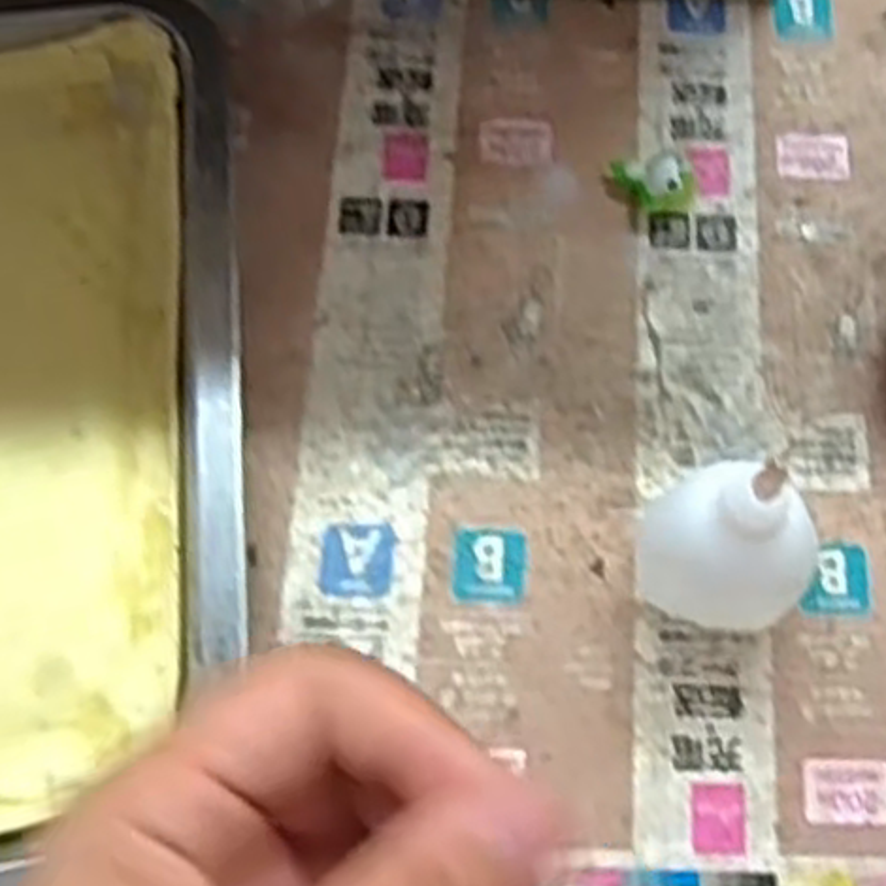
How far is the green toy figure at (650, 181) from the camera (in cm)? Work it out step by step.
Endpoints: (606, 183), (694, 183)
Actual size ≈ 2.8 cm
Size in pixels = 694 - 606 = 88 px
Focal length ≈ 1260 px
Depth = focal length × actual size / size in pixels = 1260 × 2.8 / 88 = 40.1 cm
